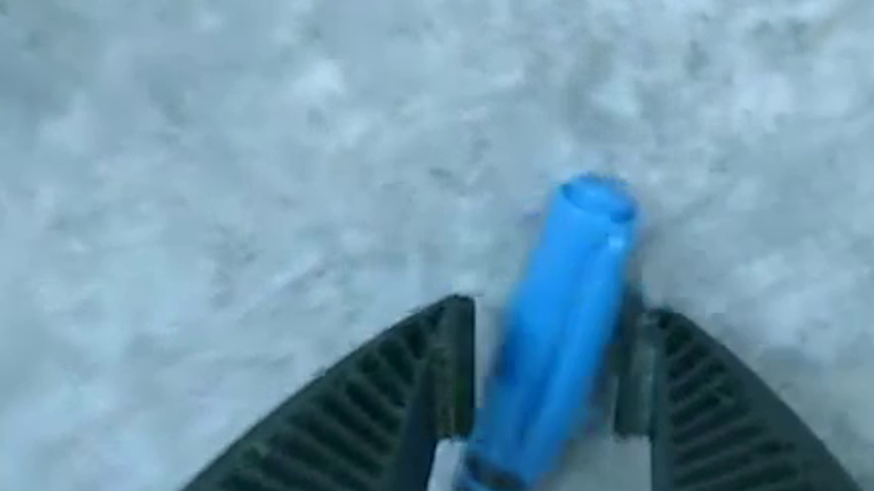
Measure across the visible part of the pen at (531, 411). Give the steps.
Real size ≈ 1.3 cm
Edge pixels: (485, 396), (579, 427)
Size in the image = √((579 - 485)² + (427 - 396)²) = 99 px
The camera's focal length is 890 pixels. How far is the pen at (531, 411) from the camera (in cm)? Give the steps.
Distance from the camera = focal length · real size / size in the image = 890 · 1.3 / 99 = 11.7 cm
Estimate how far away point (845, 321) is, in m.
0.117
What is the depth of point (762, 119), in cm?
11.0
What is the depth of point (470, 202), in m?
0.121
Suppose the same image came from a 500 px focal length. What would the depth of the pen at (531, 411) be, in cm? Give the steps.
Distance from the camera = focal length · real size / size in the image = 500 · 1.3 / 99 = 6.6 cm
